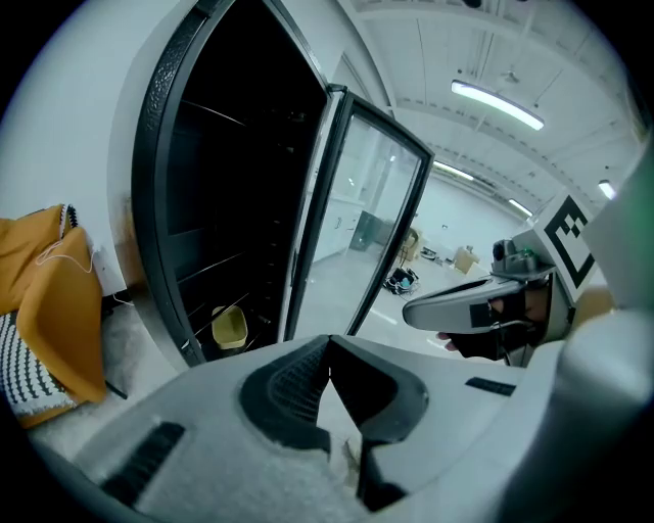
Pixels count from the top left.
- the surface at (298,246) observed depth: 443 millimetres.
- camera depth of the yellow container: 478 millimetres.
- estimated depth of the surface at (340,251): 541 millimetres.
